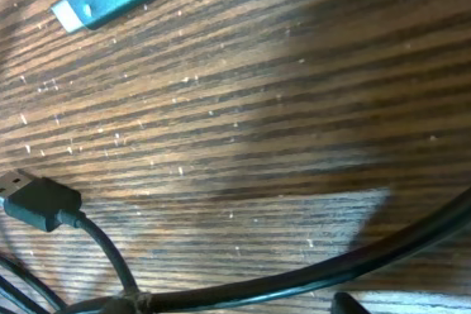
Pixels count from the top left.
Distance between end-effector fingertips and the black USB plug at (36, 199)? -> 7.8 cm
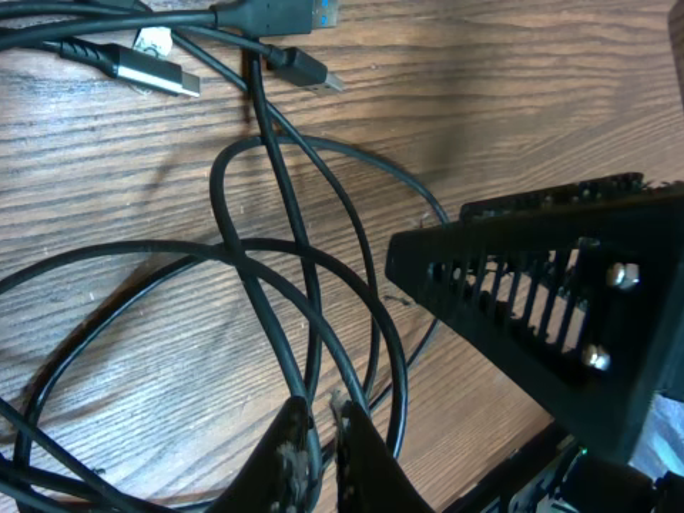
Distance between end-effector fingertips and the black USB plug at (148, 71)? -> 11.9 cm
